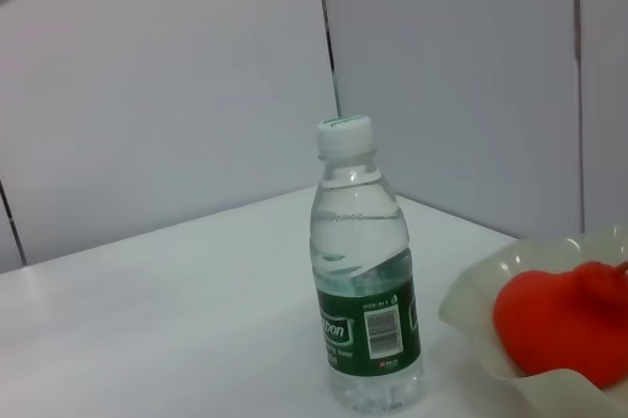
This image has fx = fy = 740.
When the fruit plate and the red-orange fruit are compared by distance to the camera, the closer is the fruit plate.
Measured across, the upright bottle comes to 0.059m.
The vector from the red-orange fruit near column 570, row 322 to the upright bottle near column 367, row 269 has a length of 0.124m.
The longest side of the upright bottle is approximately 0.180m.
